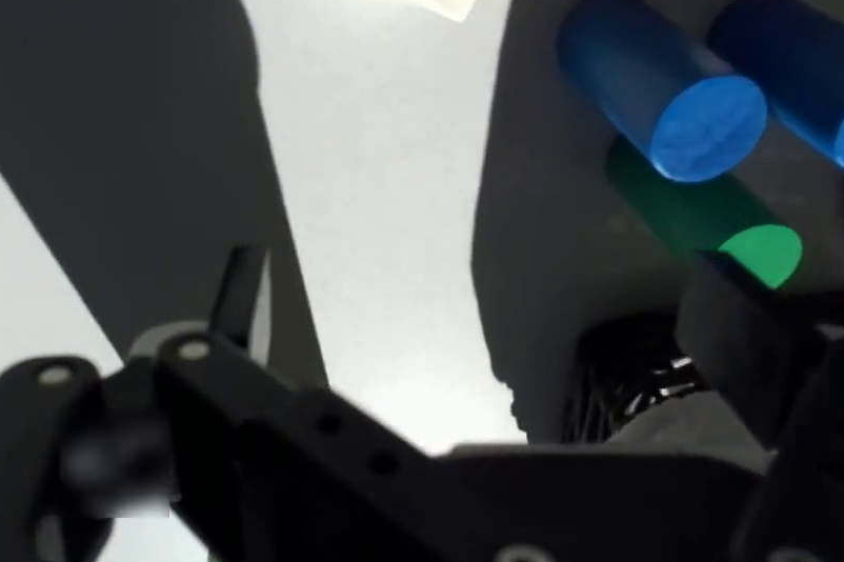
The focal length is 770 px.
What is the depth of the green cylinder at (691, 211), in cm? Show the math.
Real size ≈ 5.7 cm
Endpoints: (615, 186), (802, 248)
Size in pixels = √((802 − 615)² + (248 − 186)²) = 197 px
Distance = focal length × real size / size in pixels = 770 × 5.7 / 197 = 22.3 cm
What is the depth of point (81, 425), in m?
0.100
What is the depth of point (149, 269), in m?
0.259
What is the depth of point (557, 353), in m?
0.309
